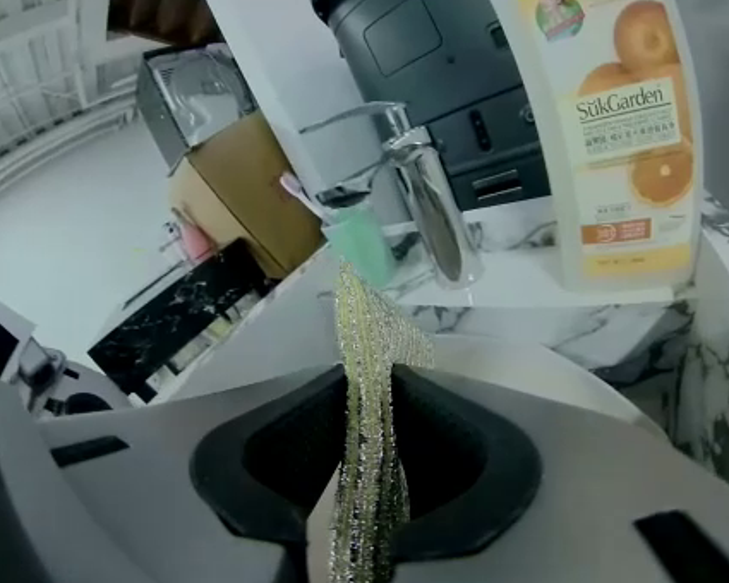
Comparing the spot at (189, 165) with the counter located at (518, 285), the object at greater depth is the spot at (189, 165).
